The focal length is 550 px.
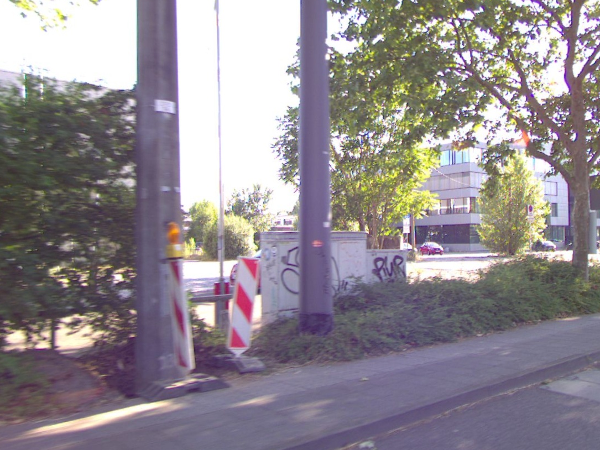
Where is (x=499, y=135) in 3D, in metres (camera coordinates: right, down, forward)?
(5.10, -2.20, 13.79)

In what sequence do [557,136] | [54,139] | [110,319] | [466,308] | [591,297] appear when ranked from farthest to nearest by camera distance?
1. [557,136]
2. [591,297]
3. [466,308]
4. [110,319]
5. [54,139]

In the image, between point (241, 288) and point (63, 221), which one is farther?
point (241, 288)

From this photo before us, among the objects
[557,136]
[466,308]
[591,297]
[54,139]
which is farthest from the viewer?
[557,136]

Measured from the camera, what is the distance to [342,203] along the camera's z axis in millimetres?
24219

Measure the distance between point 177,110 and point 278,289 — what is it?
364 centimetres

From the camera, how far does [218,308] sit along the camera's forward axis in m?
13.1

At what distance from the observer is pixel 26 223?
5.86 meters

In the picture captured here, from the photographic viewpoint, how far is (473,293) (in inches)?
354

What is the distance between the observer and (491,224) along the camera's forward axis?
170 feet

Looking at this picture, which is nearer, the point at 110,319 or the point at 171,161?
the point at 171,161

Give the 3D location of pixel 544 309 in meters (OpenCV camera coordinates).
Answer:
(4.35, 1.45, 9.57)

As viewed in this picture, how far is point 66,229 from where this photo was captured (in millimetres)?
5894

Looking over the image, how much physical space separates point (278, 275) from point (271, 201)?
217 feet

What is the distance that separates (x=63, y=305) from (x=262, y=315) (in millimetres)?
3607

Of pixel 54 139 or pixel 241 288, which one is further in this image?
pixel 241 288

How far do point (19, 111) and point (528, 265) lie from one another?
8.83 metres

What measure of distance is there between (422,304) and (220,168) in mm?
3785

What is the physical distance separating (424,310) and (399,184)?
19448 mm

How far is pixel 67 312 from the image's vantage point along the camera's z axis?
6.18 metres

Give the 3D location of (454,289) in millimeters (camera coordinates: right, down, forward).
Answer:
(2545, 1022, 8902)

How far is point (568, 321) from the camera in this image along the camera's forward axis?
9012 millimetres

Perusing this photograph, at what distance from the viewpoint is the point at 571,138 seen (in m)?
11.8
